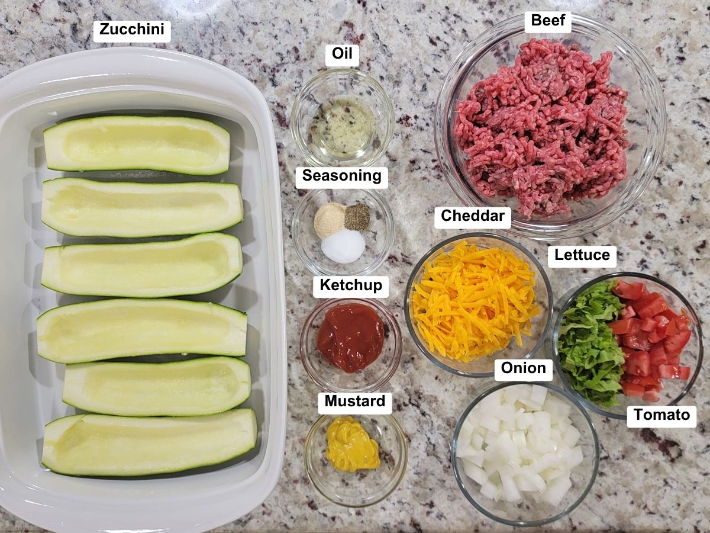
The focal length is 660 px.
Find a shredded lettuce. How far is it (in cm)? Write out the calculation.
Pixel: (593, 344)
Opposite edges: (591, 286), (596, 403)
Size in the image = sqrt((596 - 591)^2 + (403 - 286)^2) = 117 px
Real size: about 9.5 cm
Depth = focal length * real size / size in the image = 660 * 9.5 / 117 = 53.6 cm
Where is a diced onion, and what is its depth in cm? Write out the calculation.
Pixel: (520, 445)
Opposite edges: (466, 418), (571, 469)
Size in the image = sqrt((571 - 466)^2 + (469 - 418)^2) = 117 px
Real size: about 9.7 cm
Depth = focal length * real size / size in the image = 660 * 9.7 / 117 = 54.7 cm
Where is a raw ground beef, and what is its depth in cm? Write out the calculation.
Pixel: (544, 128)
Opposite edges: (469, 180), (614, 86)
Size in the image = sqrt((614 - 469)^2 + (180 - 86)^2) = 173 px
Real size: about 13.1 cm
Depth = focal length * real size / size in the image = 660 * 13.1 / 173 = 50.0 cm
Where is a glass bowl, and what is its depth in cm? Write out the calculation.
Pixel: (636, 122)
Opposite edges: (441, 92), (662, 148)
Size in the image = sqrt((662 - 441)^2 + (148 - 92)^2) = 228 px
Real size: about 19.1 cm
Depth = focal length * real size / size in the image = 660 * 19.1 / 228 = 55.3 cm
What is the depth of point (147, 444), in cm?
57.2
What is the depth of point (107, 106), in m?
0.58
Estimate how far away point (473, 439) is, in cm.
55.2
